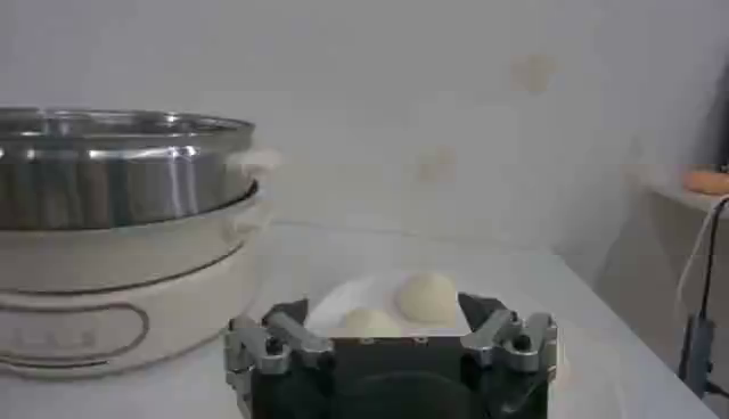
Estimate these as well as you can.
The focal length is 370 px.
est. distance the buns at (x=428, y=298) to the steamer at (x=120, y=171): 369 mm.
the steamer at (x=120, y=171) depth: 300 mm.
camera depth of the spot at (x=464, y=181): 712 mm.
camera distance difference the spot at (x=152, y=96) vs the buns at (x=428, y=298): 248 mm.
